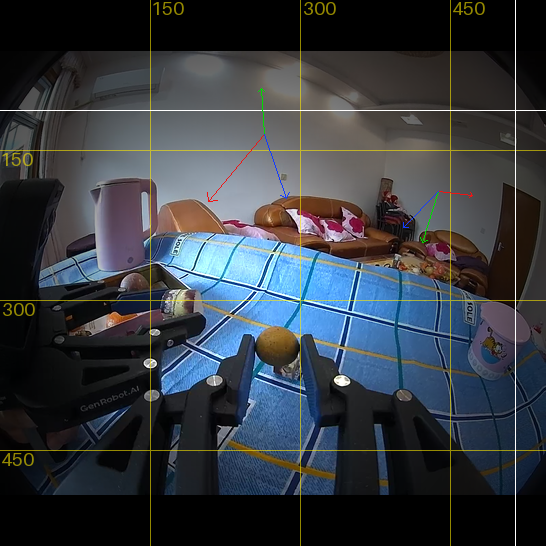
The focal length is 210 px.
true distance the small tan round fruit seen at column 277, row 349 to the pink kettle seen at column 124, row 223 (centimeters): 46.9
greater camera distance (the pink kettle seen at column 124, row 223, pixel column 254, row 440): pink kettle seen at column 124, row 223
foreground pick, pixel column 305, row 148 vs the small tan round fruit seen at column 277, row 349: small tan round fruit seen at column 277, row 349
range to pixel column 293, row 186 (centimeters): 276.5
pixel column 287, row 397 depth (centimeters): 17.0
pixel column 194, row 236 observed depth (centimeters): 46.1
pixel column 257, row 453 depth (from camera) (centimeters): 11.4
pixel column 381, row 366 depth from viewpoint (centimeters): 20.2
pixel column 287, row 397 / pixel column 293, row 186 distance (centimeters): 292.7
